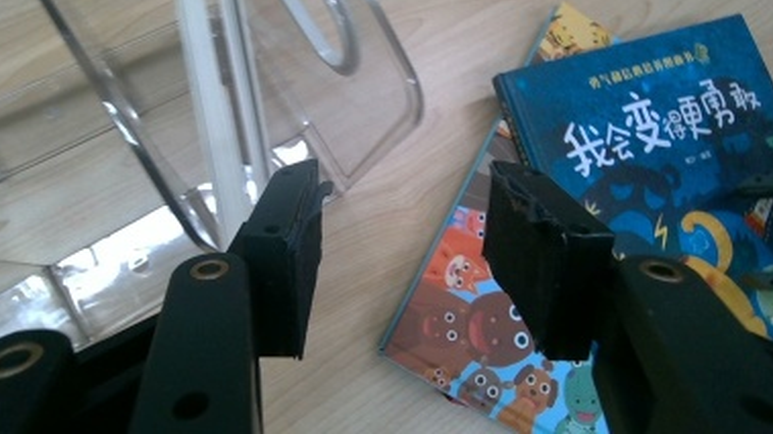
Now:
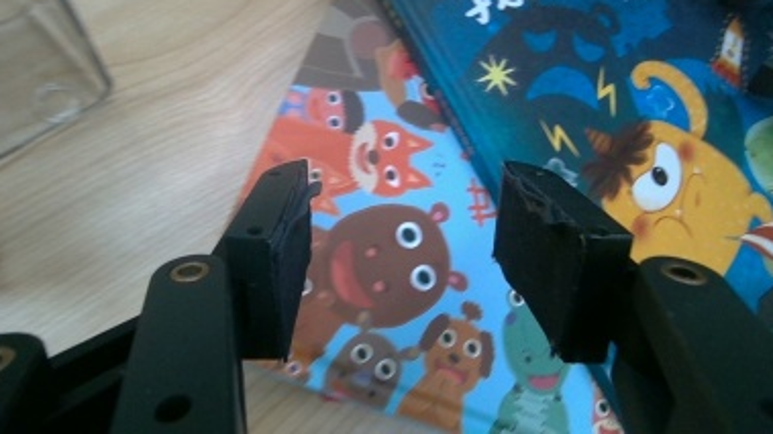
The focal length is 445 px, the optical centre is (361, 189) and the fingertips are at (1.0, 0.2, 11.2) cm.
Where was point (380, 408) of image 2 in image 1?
[487, 414]
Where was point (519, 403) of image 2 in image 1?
[568, 427]
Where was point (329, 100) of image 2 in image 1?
[479, 219]
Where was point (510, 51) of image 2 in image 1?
[599, 198]
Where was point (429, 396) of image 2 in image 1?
[515, 412]
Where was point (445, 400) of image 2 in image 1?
[524, 416]
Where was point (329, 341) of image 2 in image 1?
[463, 370]
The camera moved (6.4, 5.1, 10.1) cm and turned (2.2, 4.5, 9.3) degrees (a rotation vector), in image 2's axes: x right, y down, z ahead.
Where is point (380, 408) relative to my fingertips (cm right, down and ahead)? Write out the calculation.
Same point in image 1: (487, 414)
Lens distortion: small
Without the rotation = (487, 414) rotated by (-2.2, -4.5, -9.3) degrees = (488, 410)
Disparity in x = 488 - 380 = 108 px
Pixels from centre = 488 - 361 = 127 px
Depth = (focal length * move right - pixels from centre * move ahead) / disparity = (445 * 6.4 - 127 * 10.1) / 108 = (2848 - 1282.7) / 108 = 1565.3 / 108 = 14.5 cm
Right of the camera = (x - centre x) * depth / focal length = (380 - 361) * 14.5 / 445 = 0.6 cm
Down from the camera = (y - centre y) * depth / focal length = (408 - 189) * 14.5 / 445 = 7.1 cm
Offset = (right, down, depth) - fingertips = (0.6, 7.1, 14.5) - (1.0, 0.2, 11.2) = (-0.4, 6.9, 3.3) cm
Between the fingers? no
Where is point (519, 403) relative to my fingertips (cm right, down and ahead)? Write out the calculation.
Same point in image 1: (568, 427)
Lens distortion: small
Without the rotation = (568, 427) rotated by (-2.2, -4.5, -9.3) degrees = (567, 407)
Disparity in x = 567 - 519 = 48 px
Pixels from centre = 567 - 361 = 206 px
Depth = (focal length * move right - pixels from centre * move ahead) / disparity = (445 * 6.4 - 206 * 10.1) / 48 = (2848 - 2080.6) / 48 = 767.4 / 48 = 16.0 cm
Right of the camera: about 5.8 cm
Down from the camera: about 7.8 cm
Offset = (right, down, depth) - fingertips = (5.8, 7.8, 16.0) - (1.0, 0.2, 11.2) = (4.8, 7.6, 4.8) cm
Between the fingers? no
